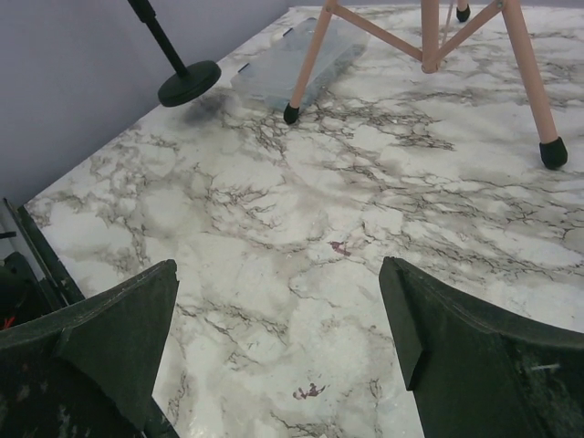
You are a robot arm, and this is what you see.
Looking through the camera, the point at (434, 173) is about 37 centimetres away.
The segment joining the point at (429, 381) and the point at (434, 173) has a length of 31 centimetres.
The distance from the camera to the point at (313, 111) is 52 centimetres.
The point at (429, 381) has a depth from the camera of 10 centimetres.
